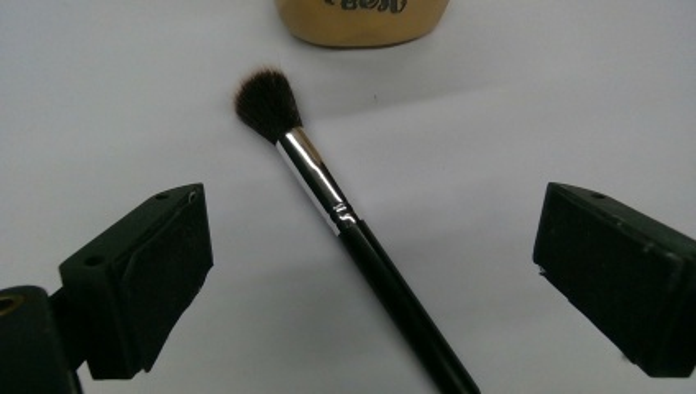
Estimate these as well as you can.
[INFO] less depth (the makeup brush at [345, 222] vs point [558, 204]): point [558, 204]
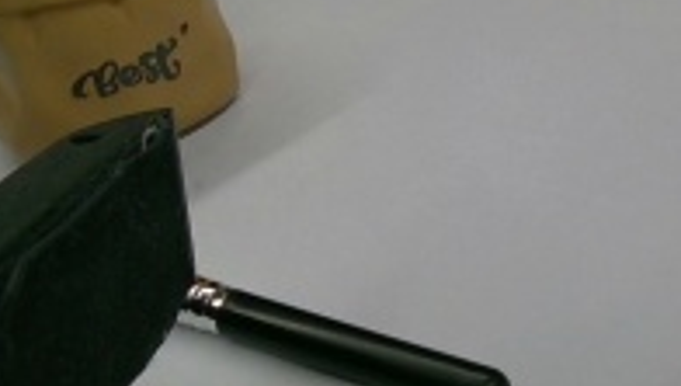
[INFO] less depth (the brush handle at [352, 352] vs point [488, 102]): brush handle at [352, 352]
